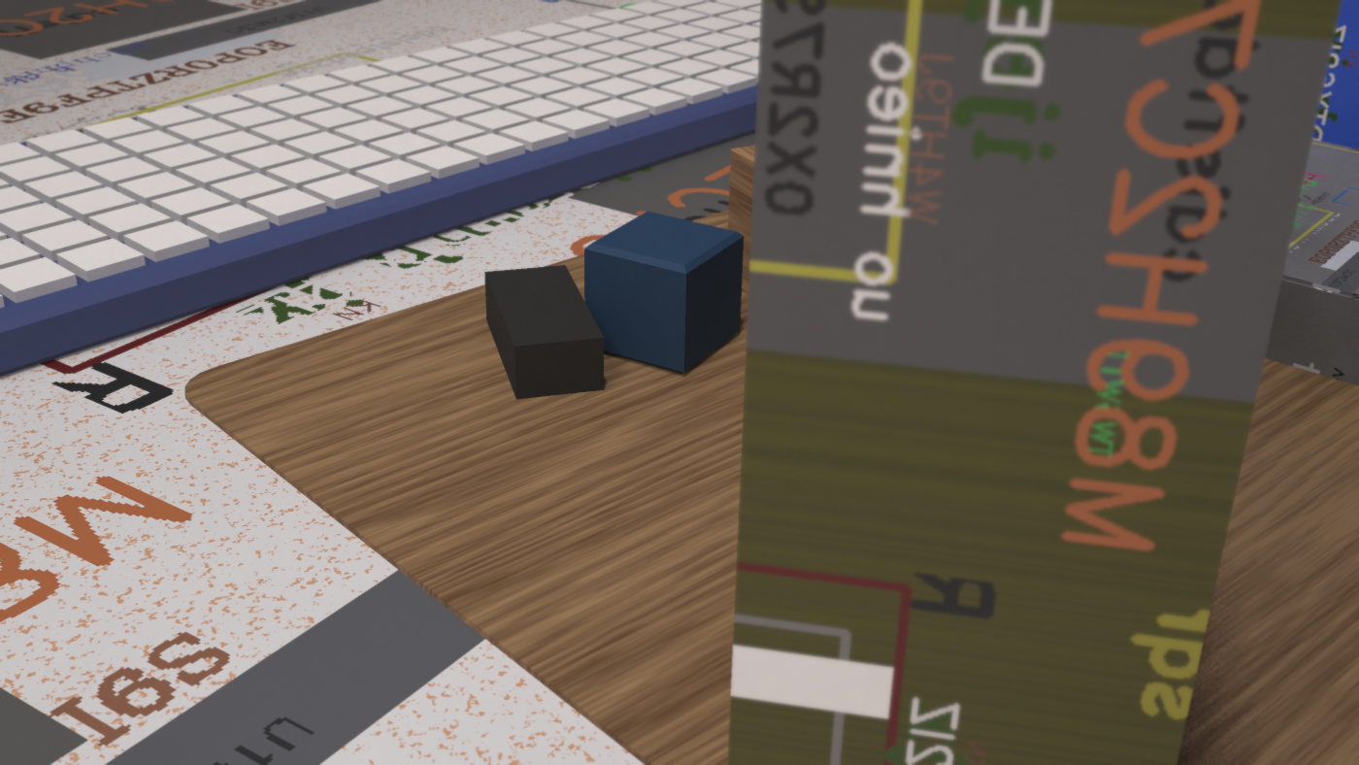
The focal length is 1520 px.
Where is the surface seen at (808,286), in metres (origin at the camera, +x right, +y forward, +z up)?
(0.014, 0.171, 0.011)

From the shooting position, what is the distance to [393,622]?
0.938 feet

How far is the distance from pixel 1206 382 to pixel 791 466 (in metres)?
0.048

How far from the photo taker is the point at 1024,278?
165 mm

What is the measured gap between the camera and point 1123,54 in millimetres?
153

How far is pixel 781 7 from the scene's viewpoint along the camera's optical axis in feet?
0.518

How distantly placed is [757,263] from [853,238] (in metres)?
0.011

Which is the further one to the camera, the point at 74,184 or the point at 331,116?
the point at 331,116

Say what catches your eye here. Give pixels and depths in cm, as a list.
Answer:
- keyboard (350, 165): 46.5 cm

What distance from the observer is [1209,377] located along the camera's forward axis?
6.54 inches

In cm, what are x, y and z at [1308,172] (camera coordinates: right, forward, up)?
(18.7, 45.4, 6.3)

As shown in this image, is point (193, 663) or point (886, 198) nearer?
point (886, 198)

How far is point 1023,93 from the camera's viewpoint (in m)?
0.157

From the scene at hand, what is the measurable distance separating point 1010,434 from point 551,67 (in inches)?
16.56

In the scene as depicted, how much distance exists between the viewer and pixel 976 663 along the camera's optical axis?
0.620ft

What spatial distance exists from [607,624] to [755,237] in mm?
132

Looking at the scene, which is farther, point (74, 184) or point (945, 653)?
point (74, 184)

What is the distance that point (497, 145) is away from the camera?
0.485 meters
